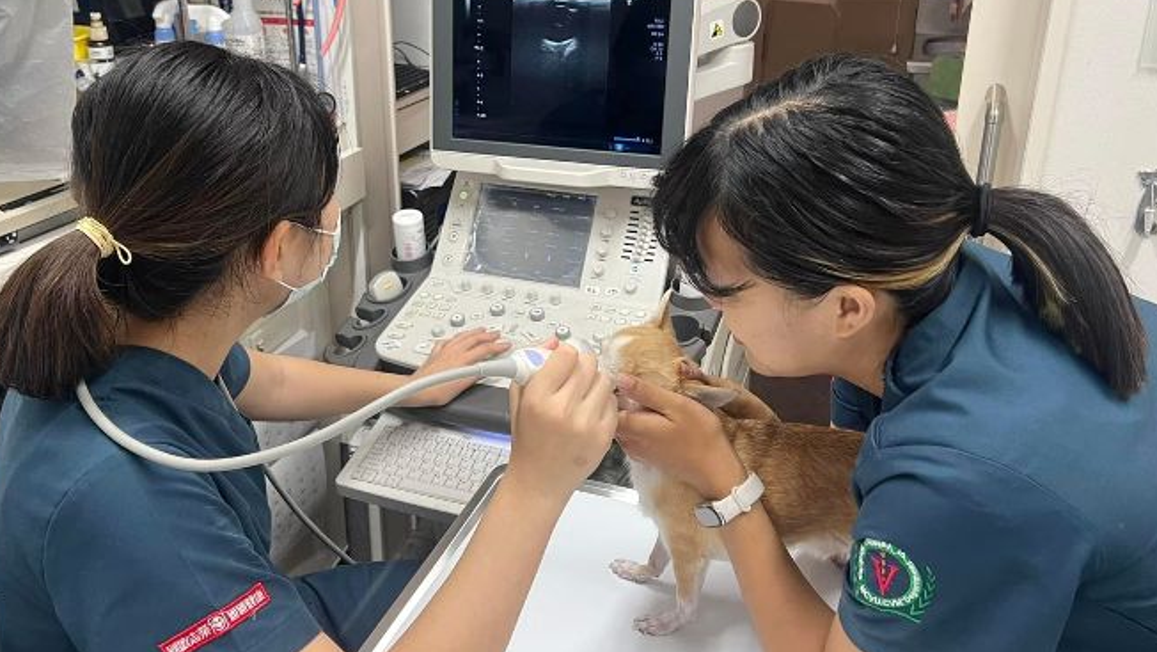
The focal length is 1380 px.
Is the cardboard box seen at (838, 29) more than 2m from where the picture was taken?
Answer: Yes
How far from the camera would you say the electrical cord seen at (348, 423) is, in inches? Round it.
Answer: 53
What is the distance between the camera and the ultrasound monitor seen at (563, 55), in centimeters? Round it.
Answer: 203
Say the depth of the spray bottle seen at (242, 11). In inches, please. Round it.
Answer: 85
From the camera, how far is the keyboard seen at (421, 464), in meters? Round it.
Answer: 1.88
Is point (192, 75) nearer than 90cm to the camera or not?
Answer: No
